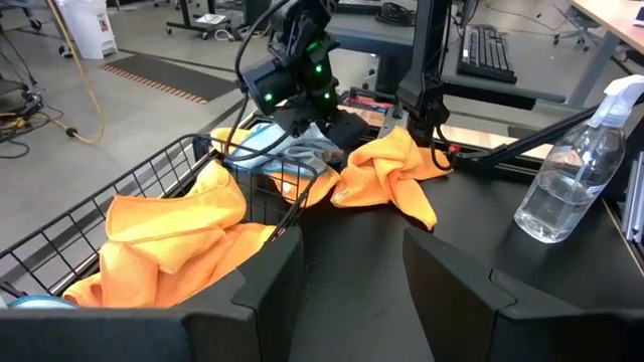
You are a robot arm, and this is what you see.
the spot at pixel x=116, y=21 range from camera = 4563 millimeters
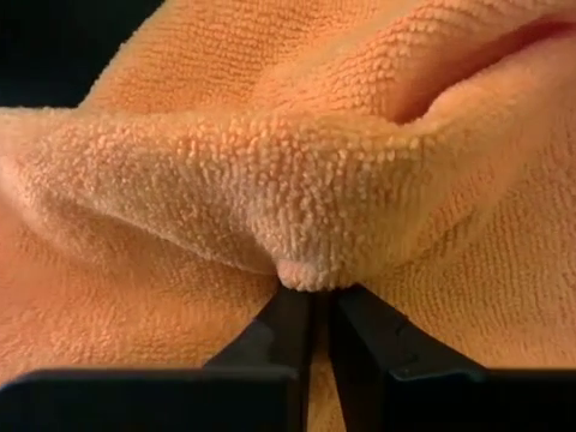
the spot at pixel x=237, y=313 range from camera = 102 millimeters
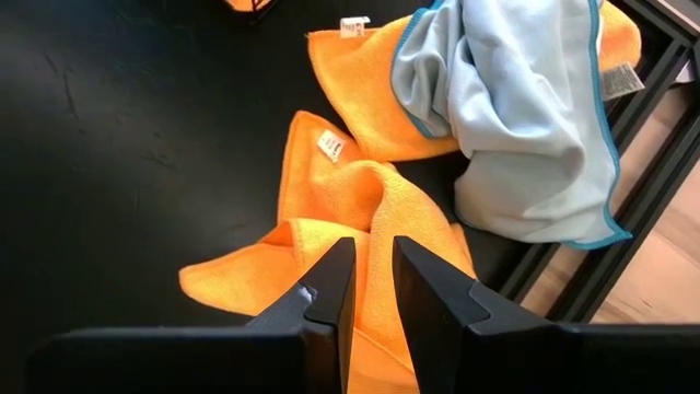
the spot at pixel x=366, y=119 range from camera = 290 millimeters
